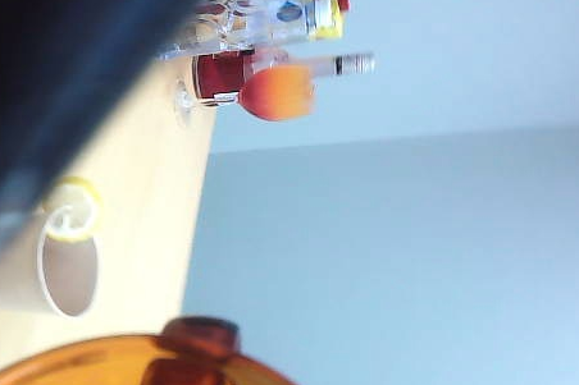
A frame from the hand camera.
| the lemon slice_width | 1.4 inches. |
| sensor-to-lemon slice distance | 15.0 inches. |
